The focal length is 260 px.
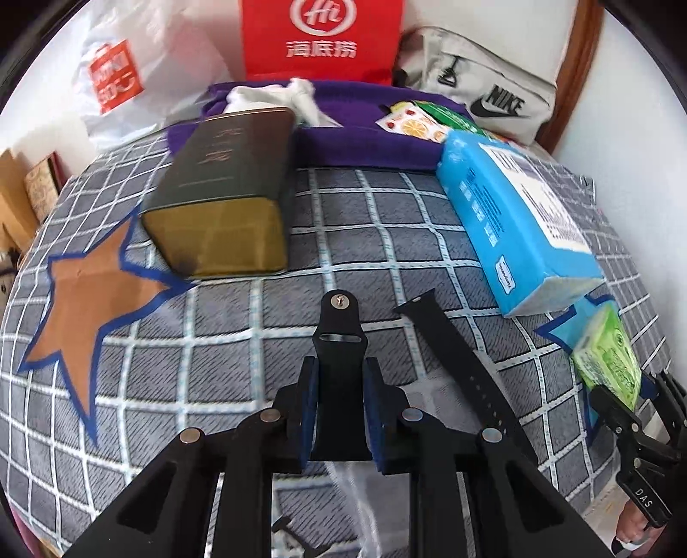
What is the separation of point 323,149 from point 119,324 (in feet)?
0.67

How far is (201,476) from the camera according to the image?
5.3 cm

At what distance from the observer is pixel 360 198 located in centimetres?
19.8

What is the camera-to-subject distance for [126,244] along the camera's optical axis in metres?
0.16

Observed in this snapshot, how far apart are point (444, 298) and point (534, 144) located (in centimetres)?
56.6

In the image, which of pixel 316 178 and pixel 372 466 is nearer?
pixel 372 466

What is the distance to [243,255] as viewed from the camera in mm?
139

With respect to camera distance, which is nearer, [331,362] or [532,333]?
[331,362]

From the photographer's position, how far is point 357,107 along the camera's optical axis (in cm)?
29.9

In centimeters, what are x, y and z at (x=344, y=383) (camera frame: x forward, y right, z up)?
(11.4, 0.2, -3.8)

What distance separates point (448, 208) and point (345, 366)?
6.63 inches

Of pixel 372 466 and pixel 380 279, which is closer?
pixel 372 466

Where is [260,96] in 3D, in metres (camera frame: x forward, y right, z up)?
(0.179, -0.071, 0.181)

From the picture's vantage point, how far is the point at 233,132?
0.14m

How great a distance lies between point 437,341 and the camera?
5.60 inches

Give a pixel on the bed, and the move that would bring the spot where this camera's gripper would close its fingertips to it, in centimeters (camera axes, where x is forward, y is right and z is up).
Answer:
(387, 241), offset (4.7, 3.3, 7.4)

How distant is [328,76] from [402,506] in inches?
18.61

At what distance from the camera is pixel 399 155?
0.21 meters
